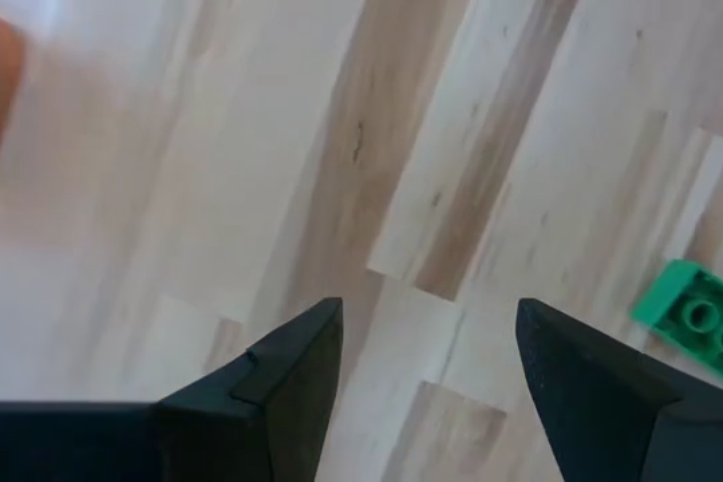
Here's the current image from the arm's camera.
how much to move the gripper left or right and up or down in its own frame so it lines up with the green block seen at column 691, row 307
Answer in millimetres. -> right 108, down 27
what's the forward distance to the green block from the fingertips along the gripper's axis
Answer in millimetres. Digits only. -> 58
